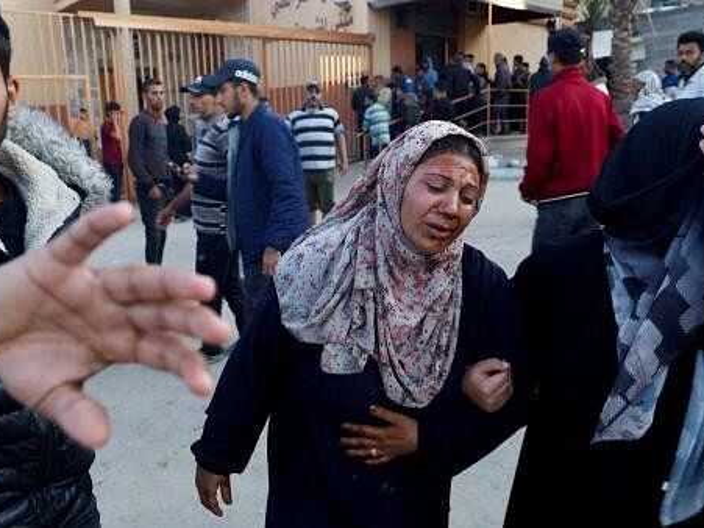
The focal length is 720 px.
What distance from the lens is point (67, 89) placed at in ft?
33.6

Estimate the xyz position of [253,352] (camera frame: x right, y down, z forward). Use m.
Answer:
(-0.25, 0.22, 1.79)

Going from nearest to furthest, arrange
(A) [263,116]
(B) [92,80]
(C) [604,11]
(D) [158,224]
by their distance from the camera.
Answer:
(A) [263,116] → (D) [158,224] → (B) [92,80] → (C) [604,11]

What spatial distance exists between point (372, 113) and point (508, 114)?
17.8 ft

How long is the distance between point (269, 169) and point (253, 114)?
0.34 m

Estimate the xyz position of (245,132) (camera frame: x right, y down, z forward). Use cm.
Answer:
(-57, -71, 385)

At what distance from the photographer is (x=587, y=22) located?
24.1 meters

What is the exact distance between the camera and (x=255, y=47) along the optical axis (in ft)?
42.0

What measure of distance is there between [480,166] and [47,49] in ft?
32.8

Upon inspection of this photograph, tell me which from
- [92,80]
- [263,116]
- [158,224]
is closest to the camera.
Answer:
[263,116]

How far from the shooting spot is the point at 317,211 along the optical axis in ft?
26.1

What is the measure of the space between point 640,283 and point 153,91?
5493 mm

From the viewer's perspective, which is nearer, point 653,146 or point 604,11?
point 653,146

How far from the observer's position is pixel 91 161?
5.62 ft

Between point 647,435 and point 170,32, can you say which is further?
point 170,32

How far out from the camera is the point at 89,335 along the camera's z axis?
2.76 feet

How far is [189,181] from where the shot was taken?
4499 millimetres

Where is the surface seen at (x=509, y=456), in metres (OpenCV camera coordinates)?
(0.70, 0.86, 3.22)

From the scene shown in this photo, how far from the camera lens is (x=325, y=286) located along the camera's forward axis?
171 centimetres

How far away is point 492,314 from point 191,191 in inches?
121

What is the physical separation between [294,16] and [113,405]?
521 inches

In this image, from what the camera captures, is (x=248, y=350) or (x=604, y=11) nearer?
(x=248, y=350)

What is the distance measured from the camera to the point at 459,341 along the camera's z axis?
1.74 metres
